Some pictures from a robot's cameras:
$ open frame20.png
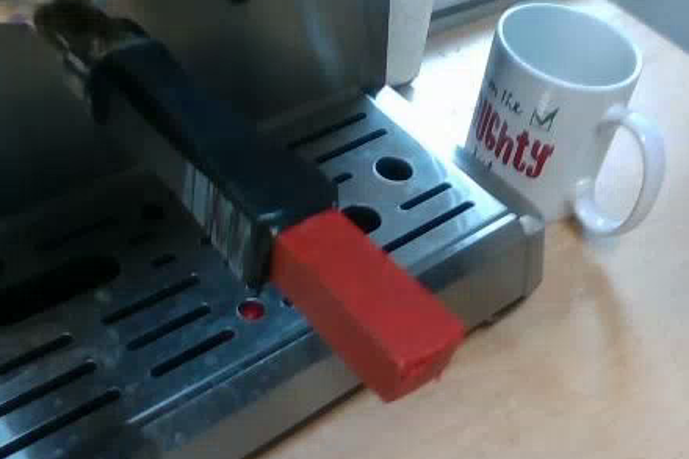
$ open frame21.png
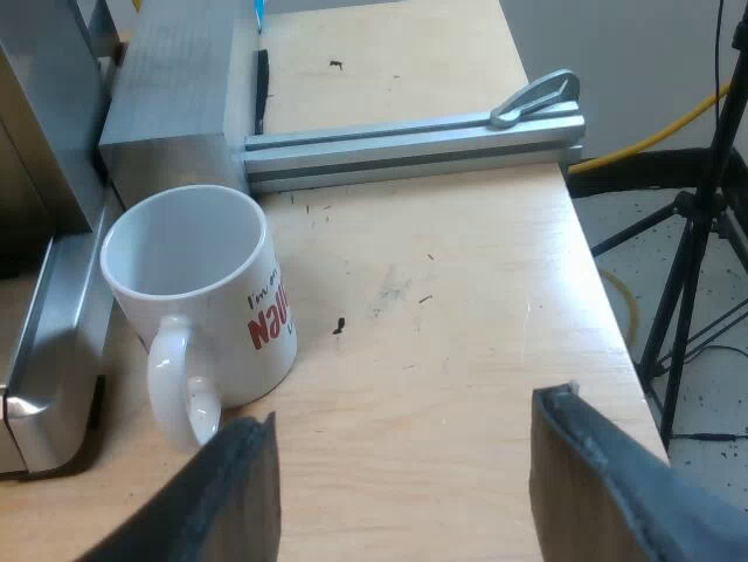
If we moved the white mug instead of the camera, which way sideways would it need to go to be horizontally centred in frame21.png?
right
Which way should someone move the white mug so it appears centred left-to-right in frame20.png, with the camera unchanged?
left
